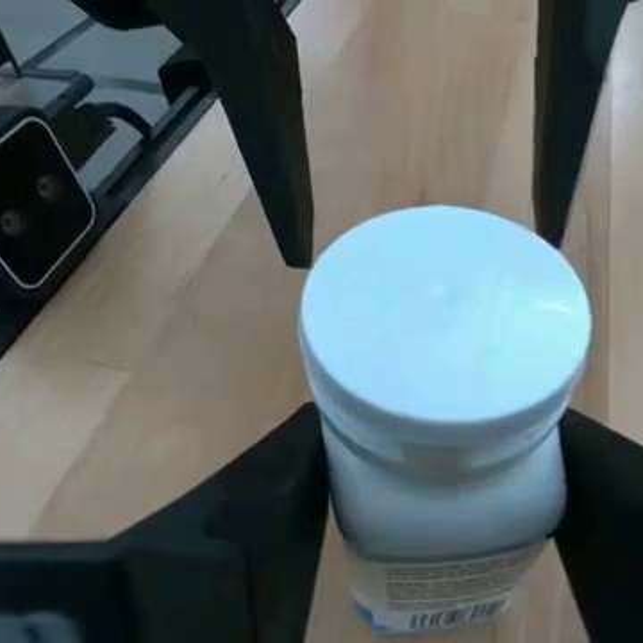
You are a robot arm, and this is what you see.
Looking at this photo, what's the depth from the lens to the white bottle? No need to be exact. approximately 8 cm
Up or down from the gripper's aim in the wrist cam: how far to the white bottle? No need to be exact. up 3 cm
